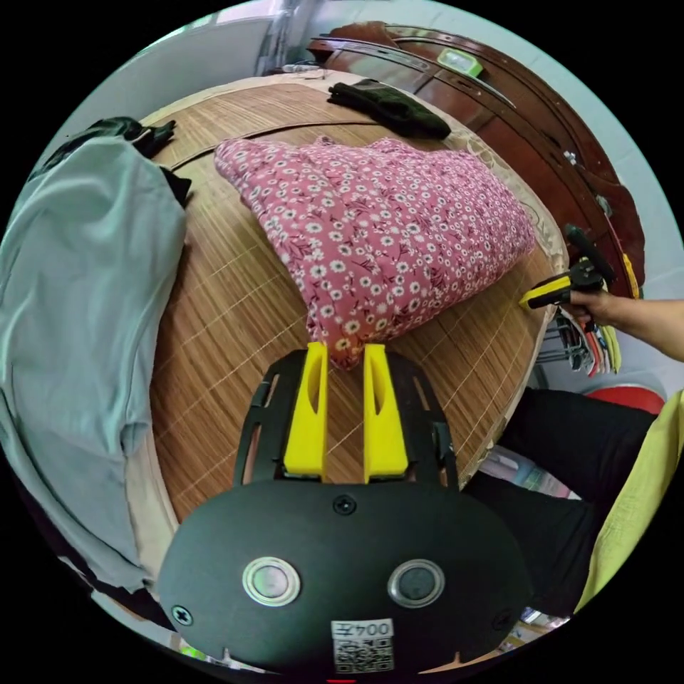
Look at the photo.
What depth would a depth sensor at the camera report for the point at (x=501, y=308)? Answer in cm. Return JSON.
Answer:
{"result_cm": 30.1}
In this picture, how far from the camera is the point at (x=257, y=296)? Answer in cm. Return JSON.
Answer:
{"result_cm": 21.3}
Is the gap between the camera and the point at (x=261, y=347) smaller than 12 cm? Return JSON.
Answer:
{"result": false}
